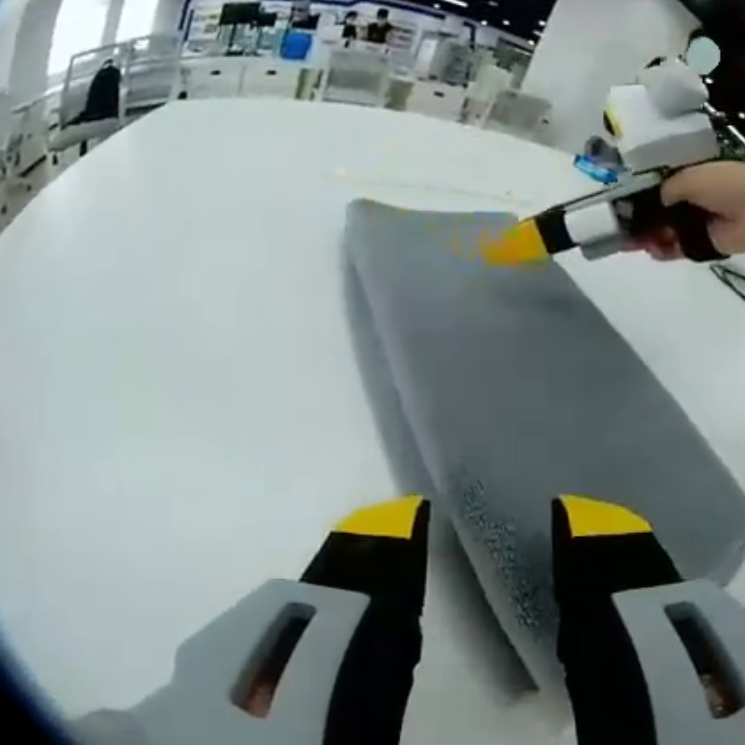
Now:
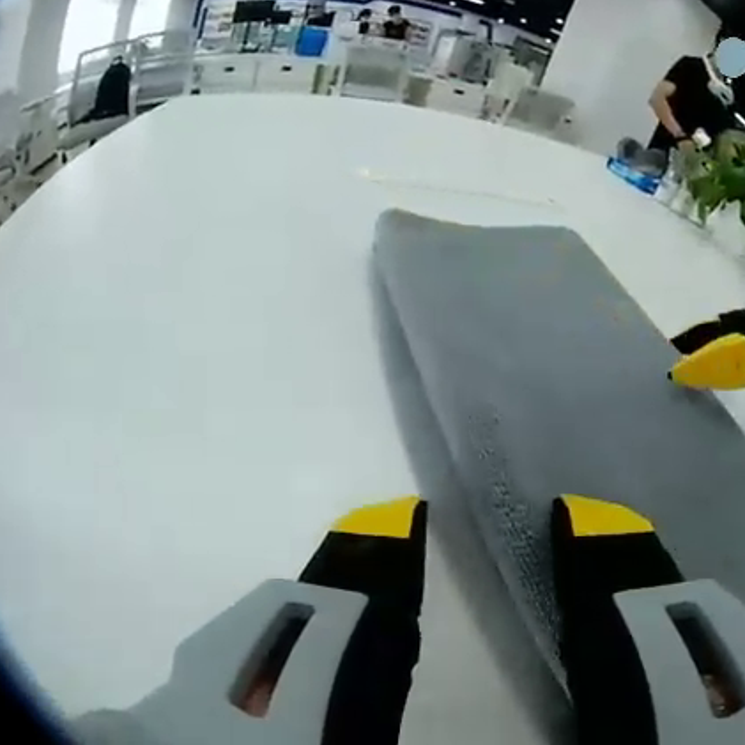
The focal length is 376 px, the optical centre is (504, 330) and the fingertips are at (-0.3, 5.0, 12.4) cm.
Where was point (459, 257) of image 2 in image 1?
[419, 243]
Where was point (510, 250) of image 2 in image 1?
[457, 231]
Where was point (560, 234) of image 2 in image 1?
[503, 218]
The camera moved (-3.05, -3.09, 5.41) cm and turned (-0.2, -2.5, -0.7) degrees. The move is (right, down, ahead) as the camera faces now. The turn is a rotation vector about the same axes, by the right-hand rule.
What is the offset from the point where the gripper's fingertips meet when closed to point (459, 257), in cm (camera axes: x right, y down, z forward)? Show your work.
Match in image 1: (419, 243)
Lens distortion: too large to triangulate
Depth: about 22.1 cm
Right of the camera = (x - centre x) * depth / focal length = (459 - 504) * 22.1 / 376 = -2.6 cm
Down from the camera = (y - centre y) * depth / focal length = (257 - 330) * 22.1 / 376 = -4.3 cm
Offset = (right, down, depth) - fingertips = (-2.6, -4.3, 22.1) - (-0.3, 5.0, 12.4) = (-2.3, -9.3, 9.7) cm
Would the fingertips close on that exact spot? no
